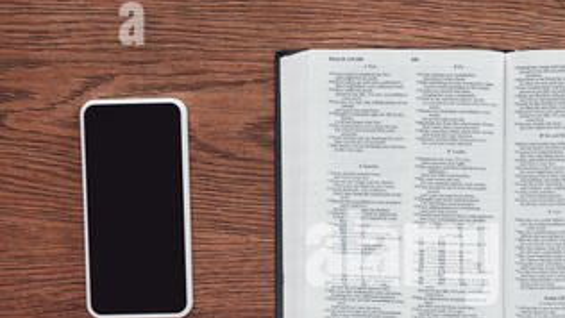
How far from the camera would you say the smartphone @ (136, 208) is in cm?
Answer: 68.4 centimetres
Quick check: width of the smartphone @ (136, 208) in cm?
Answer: 6.8 centimetres
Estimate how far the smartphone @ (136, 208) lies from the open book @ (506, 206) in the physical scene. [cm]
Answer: 24.3 centimetres
